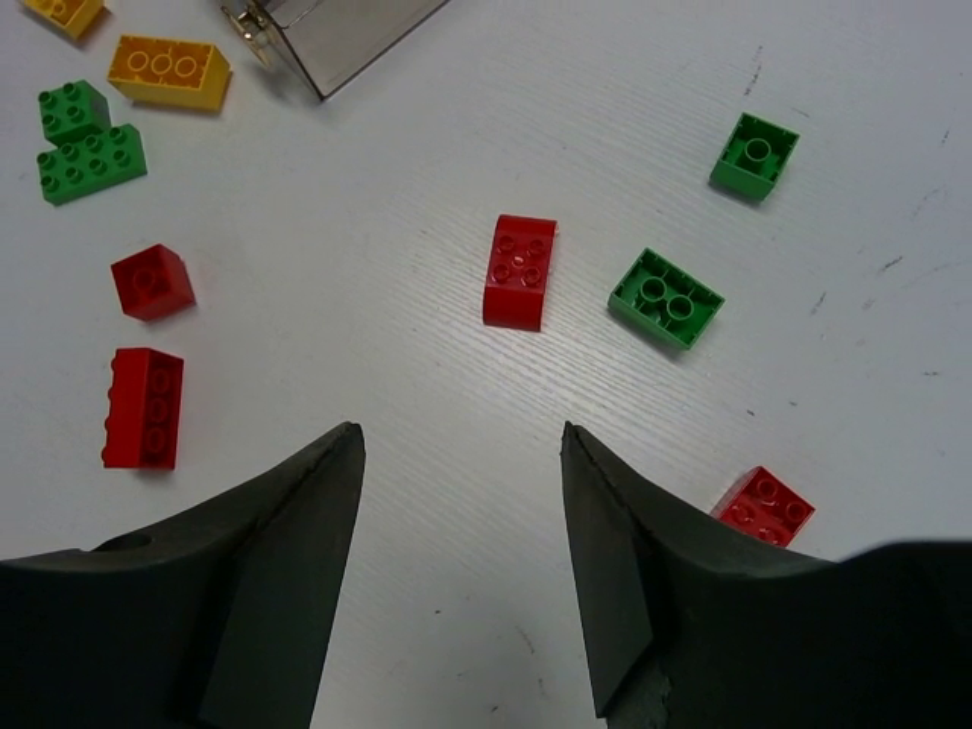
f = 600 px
How wide is the yellow brick located at 163,72, for grasping purposes? In centimetres, please. No need to be exact. Number only.
4

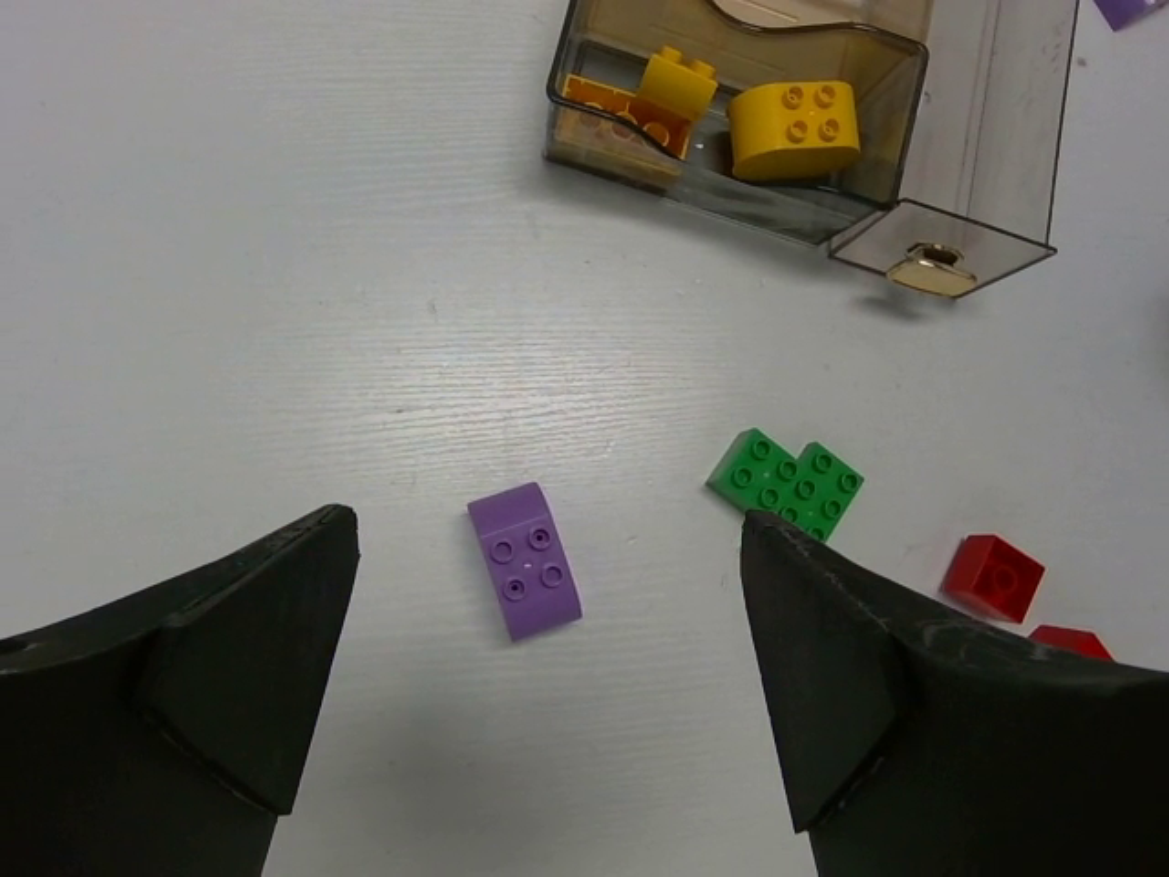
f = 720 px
How wide is the light purple lego located at 514,521, for grasping purposes? In centimetres, please. No need to be exact. Number only.
3

